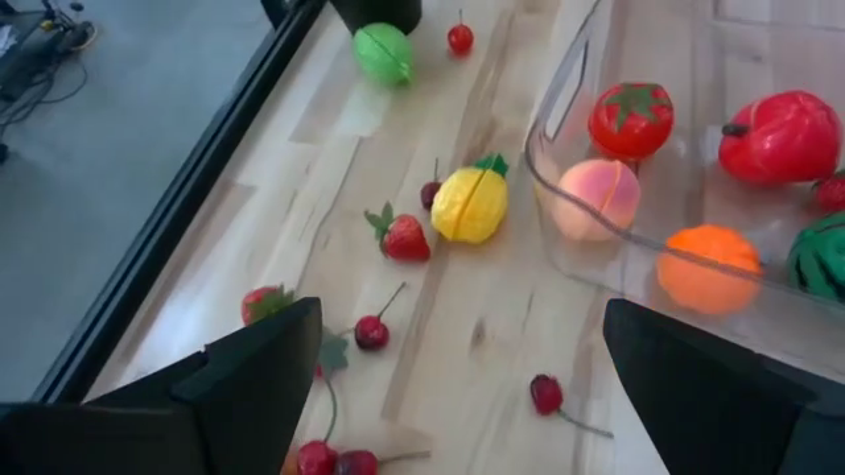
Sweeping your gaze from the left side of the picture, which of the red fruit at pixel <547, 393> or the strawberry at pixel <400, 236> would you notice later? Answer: the red fruit
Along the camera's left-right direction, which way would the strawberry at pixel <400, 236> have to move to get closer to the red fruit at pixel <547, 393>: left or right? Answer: right
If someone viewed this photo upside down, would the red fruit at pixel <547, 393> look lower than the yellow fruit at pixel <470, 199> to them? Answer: no
